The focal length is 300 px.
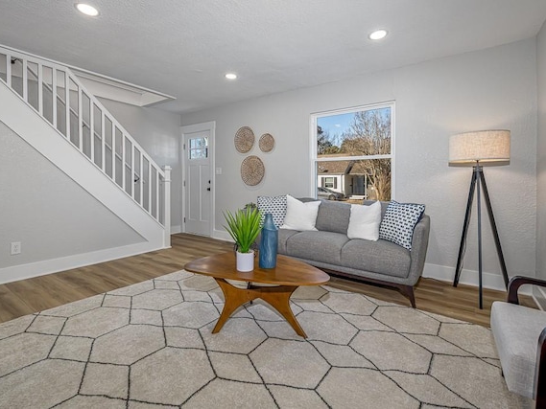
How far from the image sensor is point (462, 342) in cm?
198

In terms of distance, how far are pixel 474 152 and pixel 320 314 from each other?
6.31 ft

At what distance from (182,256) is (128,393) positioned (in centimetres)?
276

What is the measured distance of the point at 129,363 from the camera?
67.0 inches

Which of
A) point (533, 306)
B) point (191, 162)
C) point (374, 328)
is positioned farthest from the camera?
point (191, 162)

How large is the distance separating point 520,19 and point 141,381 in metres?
3.80

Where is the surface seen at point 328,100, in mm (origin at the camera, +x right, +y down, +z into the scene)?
(760, -1429, 4039)

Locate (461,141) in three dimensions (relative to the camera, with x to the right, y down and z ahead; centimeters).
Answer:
(170, -57, 267)

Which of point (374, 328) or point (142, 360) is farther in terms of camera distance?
point (374, 328)

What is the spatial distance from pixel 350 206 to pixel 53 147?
11.2ft

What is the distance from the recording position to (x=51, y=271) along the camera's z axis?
11.0 ft

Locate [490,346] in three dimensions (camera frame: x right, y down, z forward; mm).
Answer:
(1425, 929, 1940)

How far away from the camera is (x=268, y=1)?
2.23 meters

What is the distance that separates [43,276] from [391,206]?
3.83 m

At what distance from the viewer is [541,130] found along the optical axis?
104 inches

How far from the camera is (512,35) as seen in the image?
273 cm

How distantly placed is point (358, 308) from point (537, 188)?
203cm

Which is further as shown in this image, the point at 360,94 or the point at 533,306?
the point at 360,94

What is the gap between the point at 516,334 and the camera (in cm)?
129

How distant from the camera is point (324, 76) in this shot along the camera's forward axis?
3773 mm

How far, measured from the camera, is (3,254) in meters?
3.03

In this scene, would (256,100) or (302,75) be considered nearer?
(302,75)

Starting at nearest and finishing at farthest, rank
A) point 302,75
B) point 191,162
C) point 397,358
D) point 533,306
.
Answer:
1. point 397,358
2. point 533,306
3. point 302,75
4. point 191,162
